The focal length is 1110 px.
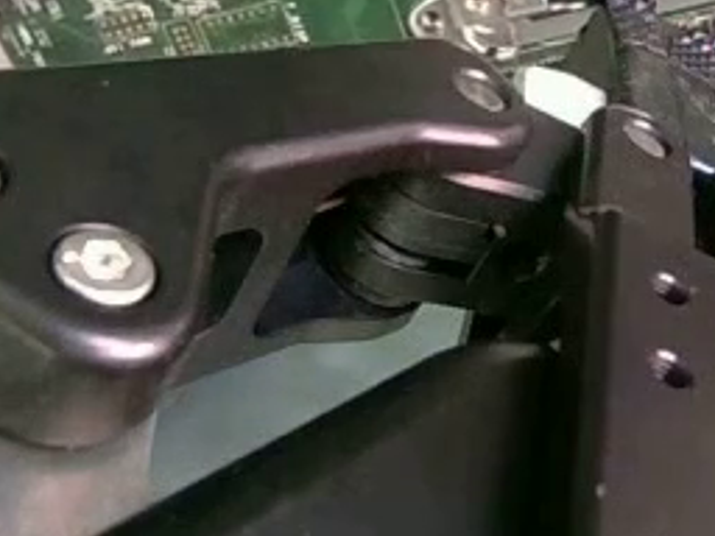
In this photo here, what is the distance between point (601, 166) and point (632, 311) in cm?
2.5

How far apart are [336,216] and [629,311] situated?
0.04 m

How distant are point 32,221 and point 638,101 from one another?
80 millimetres

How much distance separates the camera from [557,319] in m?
0.10

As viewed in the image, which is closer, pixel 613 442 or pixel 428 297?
pixel 613 442

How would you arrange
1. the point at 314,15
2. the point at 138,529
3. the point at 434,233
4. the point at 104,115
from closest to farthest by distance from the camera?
1. the point at 138,529
2. the point at 104,115
3. the point at 434,233
4. the point at 314,15

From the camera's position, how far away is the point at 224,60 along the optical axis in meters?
0.10

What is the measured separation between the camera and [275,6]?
0.799ft

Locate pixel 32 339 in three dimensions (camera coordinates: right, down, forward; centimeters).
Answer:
(-1.9, 0.4, 7.0)

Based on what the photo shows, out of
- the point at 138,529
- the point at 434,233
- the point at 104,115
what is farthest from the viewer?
the point at 434,233

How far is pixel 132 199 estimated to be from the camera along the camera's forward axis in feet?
0.26

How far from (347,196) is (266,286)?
1.3cm

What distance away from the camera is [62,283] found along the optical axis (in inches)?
2.86

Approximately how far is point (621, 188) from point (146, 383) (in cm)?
5.1

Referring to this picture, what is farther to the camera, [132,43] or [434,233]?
[132,43]

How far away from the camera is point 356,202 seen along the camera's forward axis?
0.356 feet

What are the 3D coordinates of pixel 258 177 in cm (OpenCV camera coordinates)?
(-0.8, -0.7, 9.0)

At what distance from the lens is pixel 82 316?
7.1 centimetres

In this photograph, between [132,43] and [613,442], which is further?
[132,43]

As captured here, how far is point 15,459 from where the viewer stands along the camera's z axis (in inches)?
2.96

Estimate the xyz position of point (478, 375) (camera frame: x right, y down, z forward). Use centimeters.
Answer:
(0.9, 0.8, 8.4)

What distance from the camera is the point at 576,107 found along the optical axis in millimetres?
127
